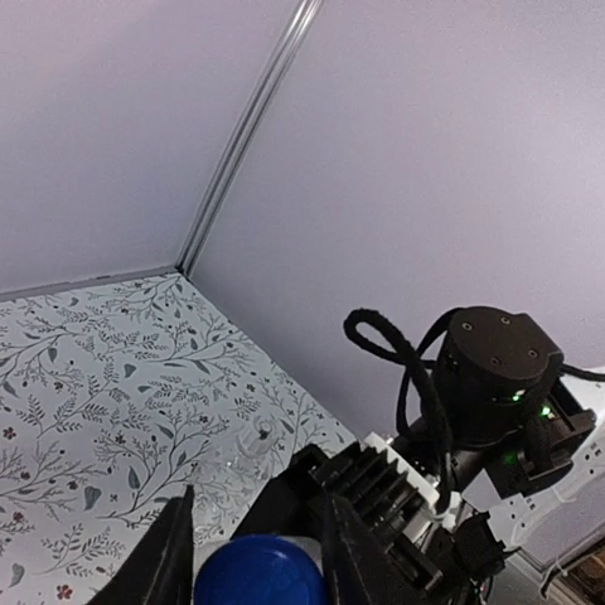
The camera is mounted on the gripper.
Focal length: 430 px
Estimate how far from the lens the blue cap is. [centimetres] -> 8.1 centimeters
